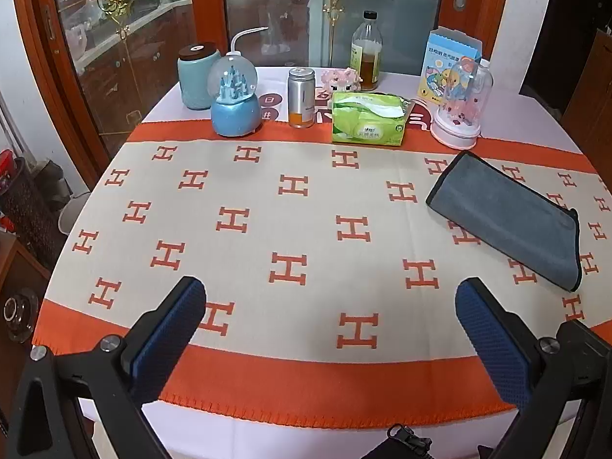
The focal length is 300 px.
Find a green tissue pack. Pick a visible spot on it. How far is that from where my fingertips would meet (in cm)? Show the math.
Where the fingertips would meet: pixel (326, 273), depth ~ 13.1 cm
Green tissue pack: pixel (371, 118), depth ~ 52.0 cm
Ahead = object depth - fingertip depth = 52.0 - 13.1 = 38.9 cm
Right of the fingertips ~ 7.9 cm
Down from the fingertips ~ -17.1 cm
Distance = sqrt(ahead**2 + right**2 + down**2) = sqrt(38.9**2 + 7.9**2 + (-17.1)**2) = 43.2 cm
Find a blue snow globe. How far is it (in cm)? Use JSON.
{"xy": [235, 104], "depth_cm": 51.7}
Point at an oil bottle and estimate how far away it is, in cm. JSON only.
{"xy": [366, 52], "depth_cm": 64.2}
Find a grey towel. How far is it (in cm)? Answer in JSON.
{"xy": [510, 218], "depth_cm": 43.4}
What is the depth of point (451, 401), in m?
0.260
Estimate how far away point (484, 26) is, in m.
0.682
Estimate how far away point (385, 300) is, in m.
0.352
